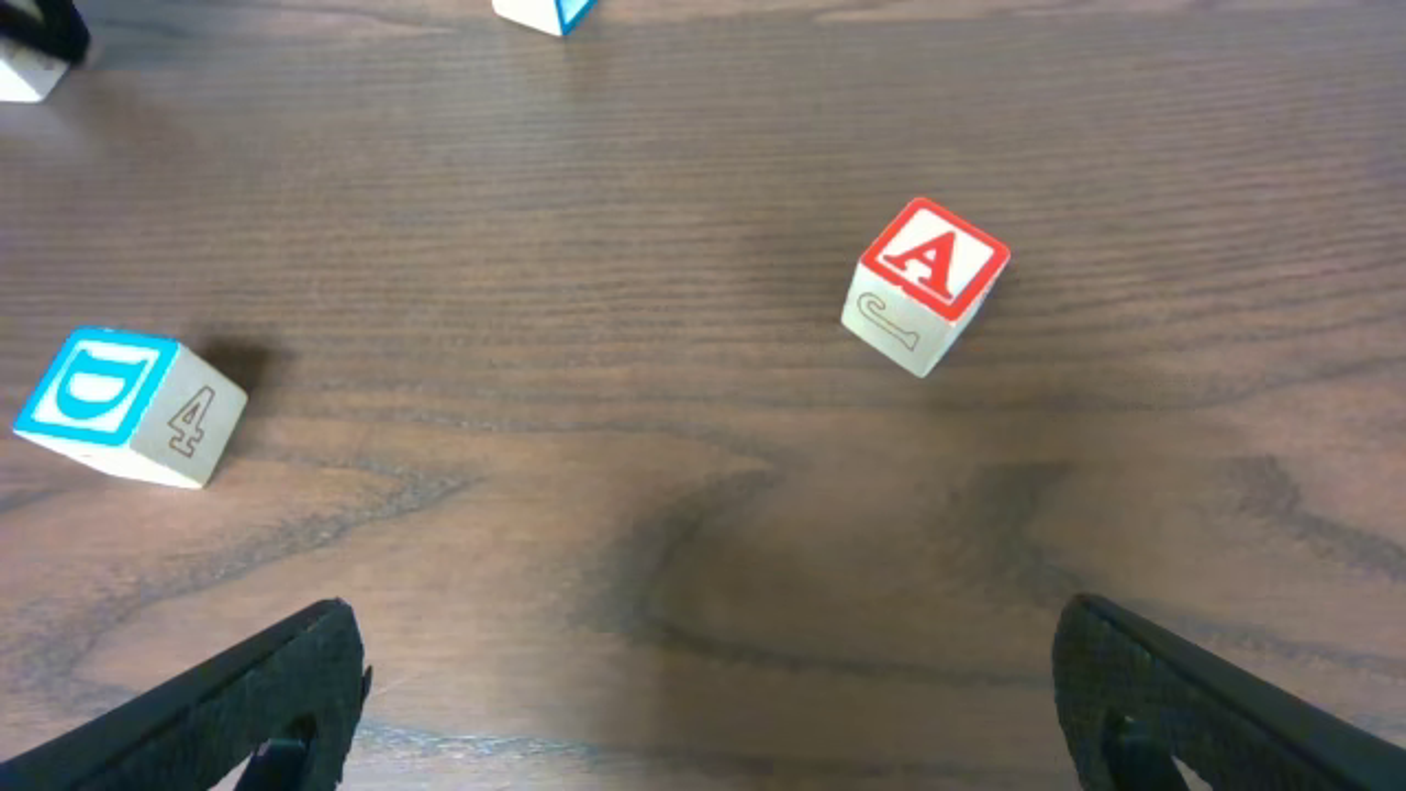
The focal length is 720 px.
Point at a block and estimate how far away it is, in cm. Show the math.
Position in the image: (135, 407)
Endpoints: (105, 470), (162, 339)
Size in pixels = √((162 - 105)² + (470 - 339)²) = 143 px
Physical size ≈ 3.6 cm
Depth = focal length · physical size / size in pixels = 720 · 3.6 / 143 = 18.1 cm
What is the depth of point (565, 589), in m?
0.177
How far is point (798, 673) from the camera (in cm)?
16.8
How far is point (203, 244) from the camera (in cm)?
22.7
